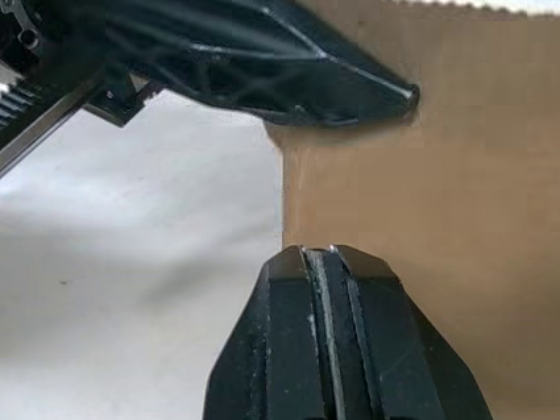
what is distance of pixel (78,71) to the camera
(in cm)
roughly 13.3 centimetres
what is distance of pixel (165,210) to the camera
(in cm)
roughly 22.9 centimetres
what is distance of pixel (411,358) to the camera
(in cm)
roughly 6.4 centimetres
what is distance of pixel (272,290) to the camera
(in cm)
roughly 7.2 centimetres
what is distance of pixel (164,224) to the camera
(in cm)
roughly 22.3 centimetres
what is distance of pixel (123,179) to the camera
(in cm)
roughly 24.6 centimetres
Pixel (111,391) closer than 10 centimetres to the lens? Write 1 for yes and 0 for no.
0
